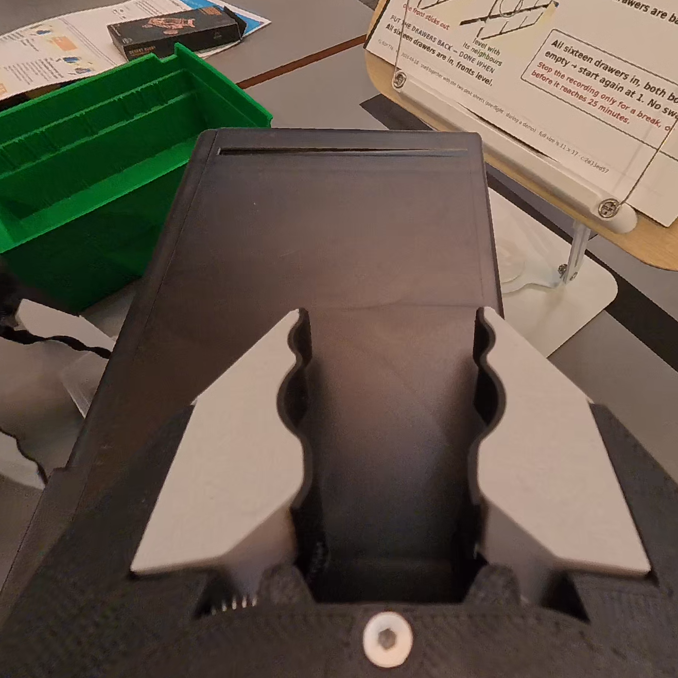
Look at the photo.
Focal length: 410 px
Can you tell if the green bin seen at (86, 179) is more than 30 inches away from the camera?
no

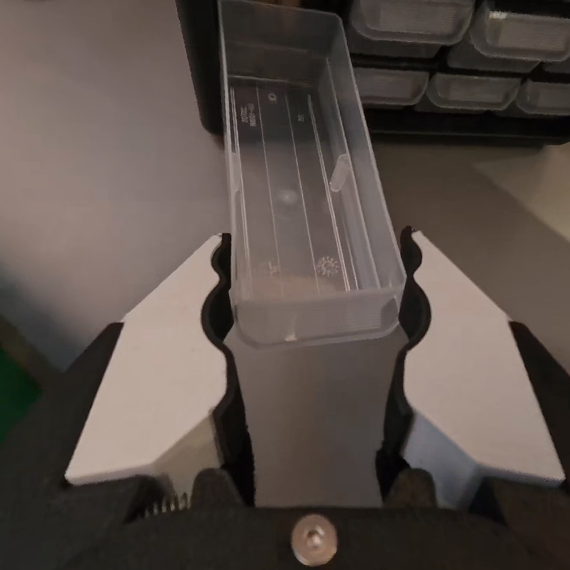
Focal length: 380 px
Can you tell if the spot at pixel (187, 373) is more than 4.1 inches away from the camera?
no

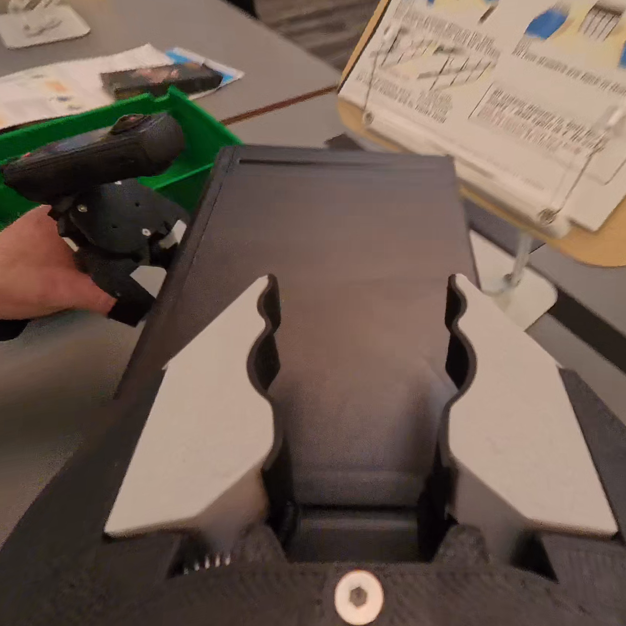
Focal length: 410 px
Can you tell if the black cabinet seen at (340, 231) is more than 7 inches away from the camera?
yes

